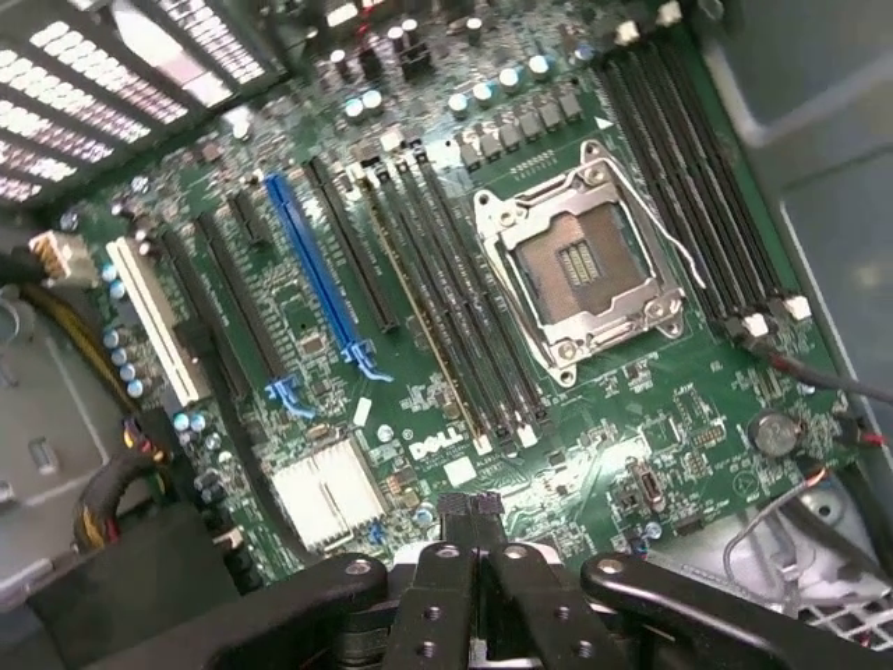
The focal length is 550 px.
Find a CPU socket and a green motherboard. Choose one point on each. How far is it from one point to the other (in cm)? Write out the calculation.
CPU socket: pixel (572, 247), depth ≈ 26.4 cm
Green motherboard: pixel (609, 445), depth ≈ 27.0 cm
Gap in the image plane ≈ 9.8 cm
Depth gap = 27.0 - 26.4 = 0.6 cm
Straight-line distance = √(gap in the image plane² + depth gap²) = √(9.8² + 0.6²) = 9.8 cm
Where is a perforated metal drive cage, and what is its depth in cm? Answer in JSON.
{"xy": [85, 103], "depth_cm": 22.2}
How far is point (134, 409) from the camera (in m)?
0.28
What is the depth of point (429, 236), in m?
0.26
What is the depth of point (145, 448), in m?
0.23
